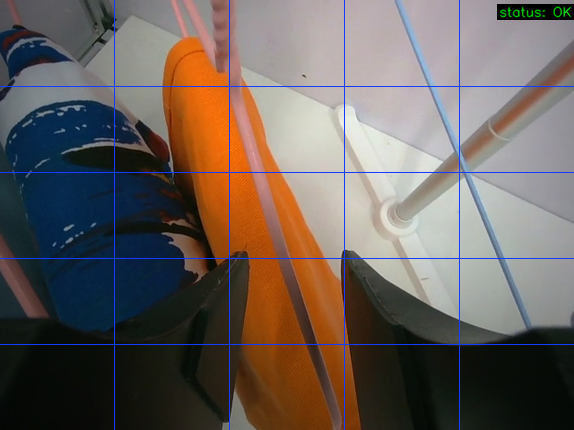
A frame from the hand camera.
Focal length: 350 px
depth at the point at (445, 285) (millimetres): 480
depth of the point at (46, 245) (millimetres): 186
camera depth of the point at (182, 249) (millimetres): 224
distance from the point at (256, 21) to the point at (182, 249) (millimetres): 372
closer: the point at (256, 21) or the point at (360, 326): point at (360, 326)
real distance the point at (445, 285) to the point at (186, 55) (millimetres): 428
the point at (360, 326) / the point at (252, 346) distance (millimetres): 111
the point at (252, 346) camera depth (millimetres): 202
